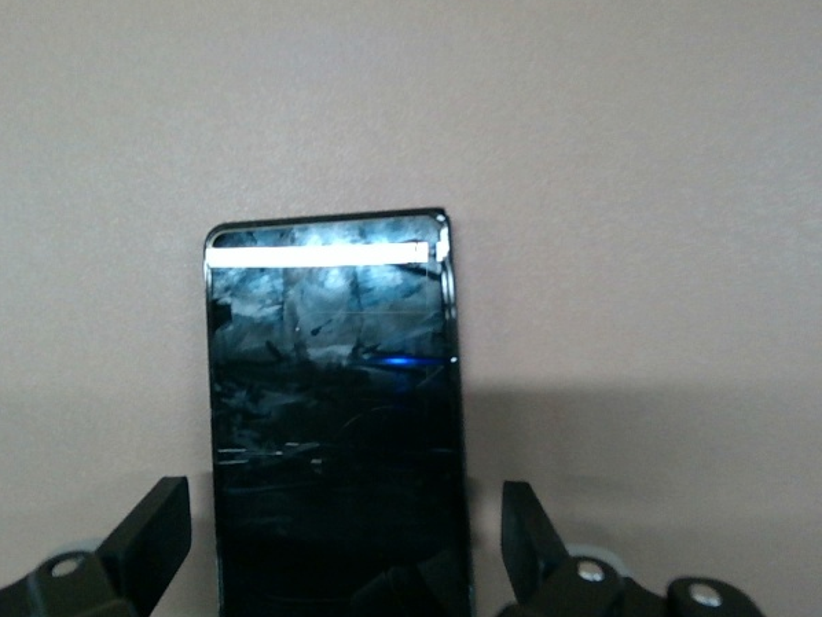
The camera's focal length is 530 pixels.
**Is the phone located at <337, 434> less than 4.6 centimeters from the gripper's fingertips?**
Yep

